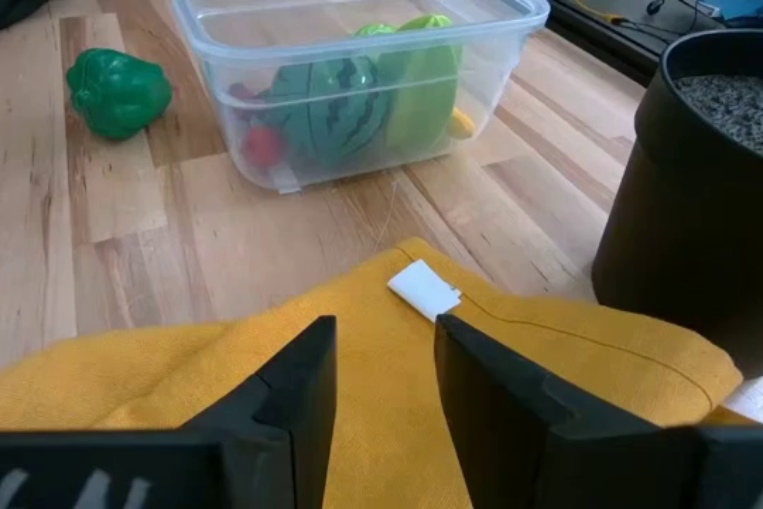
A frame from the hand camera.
- hand lined up w/ the small white tag at column 416, row 283 to within 12 mm? Reply YES or NO.
= NO.
- What 3D move, in the hand's own frame, puts the fingertips on the green toy pepper at column 120, row 86 in millimetres?
= left: 131 / up: 54 / forward: 167
- Is the dark pot at column 693, row 263 left or right of the robot hand?
= right
- For alignment with the yellow cloth at column 127, row 379, what lateral step should the arm take in millimetres?
= left: 81
- My hand camera: how far up or down to the yellow cloth at column 127, row 379 from my aim in millimetres?
= down: 33
